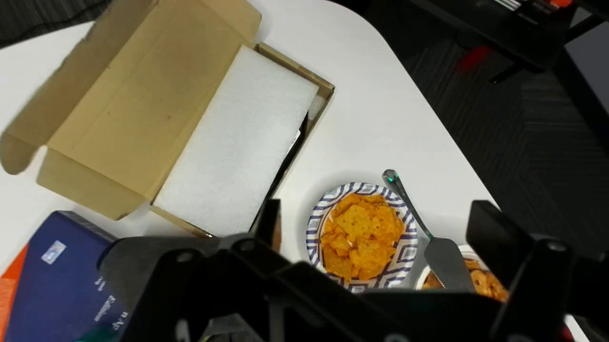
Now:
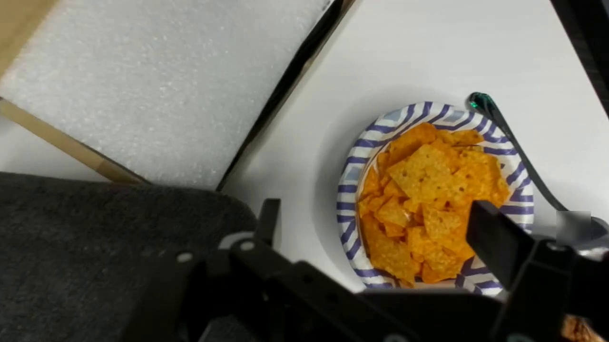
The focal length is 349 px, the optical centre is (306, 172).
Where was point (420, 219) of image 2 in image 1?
[356, 245]
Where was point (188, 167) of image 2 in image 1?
[233, 228]
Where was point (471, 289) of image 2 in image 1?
[384, 282]
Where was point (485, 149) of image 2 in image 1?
[389, 204]
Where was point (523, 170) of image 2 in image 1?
[410, 214]
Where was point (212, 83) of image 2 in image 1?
[242, 188]
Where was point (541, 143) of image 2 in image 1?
[431, 195]
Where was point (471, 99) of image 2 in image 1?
[384, 174]
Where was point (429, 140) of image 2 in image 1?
[356, 202]
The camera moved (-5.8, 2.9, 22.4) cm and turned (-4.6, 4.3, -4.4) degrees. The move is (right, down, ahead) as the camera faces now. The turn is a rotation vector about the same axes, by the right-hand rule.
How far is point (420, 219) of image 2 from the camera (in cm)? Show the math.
In image 1: (356, 245)
Lens distortion: small
Corrected for the turn = (356, 245) rotated by (4.6, -4.3, 4.4) degrees = (324, 218)
Shift in x = 324 − 420 = -96 px
Pixels from centre = 324 − 306 = 18 px
Depth = (focal length × move right − pixels from centre × move ahead) / shift = (349 × (-5.8) − 18 × 22.4) / (-96) = (-2024.2 − 403.2) / (-96) = -2427.4 / (-96) = 25.3 cm
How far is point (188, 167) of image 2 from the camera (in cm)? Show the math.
In image 1: (233, 228)
Lens distortion: small
Corrected for the turn = (233, 228) rotated by (4.6, -4.3, 4.4) degrees = (203, 194)
Shift in y = 194 − 167 = 27 px
Pixels from centre = 194 − 172 = 22 px
Depth = (focal length × move down − pixels from centre × move ahead) / shift = (349 × 2.9 − 22 × 22.4) / 27 = (1012.1 − 492.8) / 27 = 519.3 / 27 = 19.2 cm
